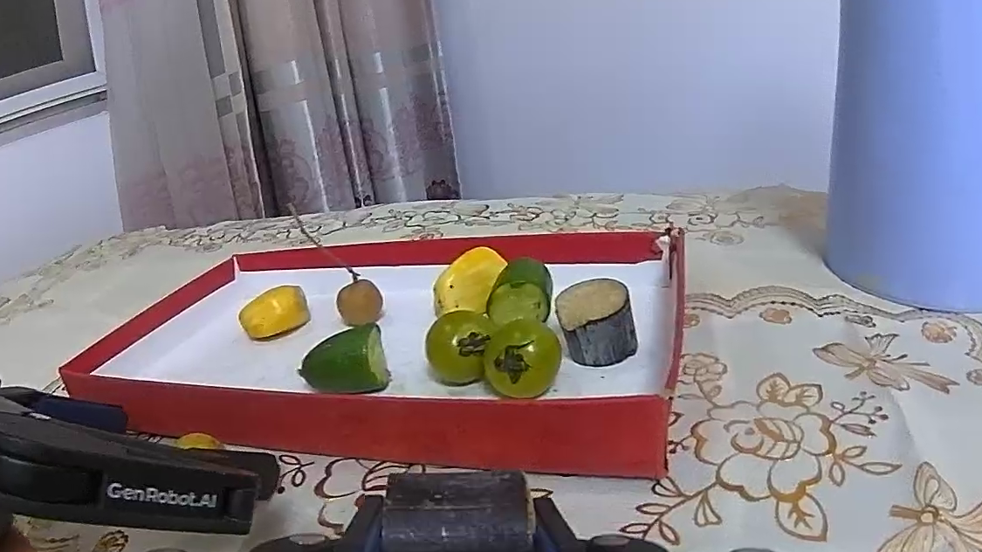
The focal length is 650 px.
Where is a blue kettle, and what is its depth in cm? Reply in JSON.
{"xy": [935, 203], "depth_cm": 29.4}
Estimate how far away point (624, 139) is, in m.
1.117
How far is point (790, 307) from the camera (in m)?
0.339
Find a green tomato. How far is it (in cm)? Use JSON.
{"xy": [522, 356], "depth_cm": 27.2}
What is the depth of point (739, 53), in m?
0.906
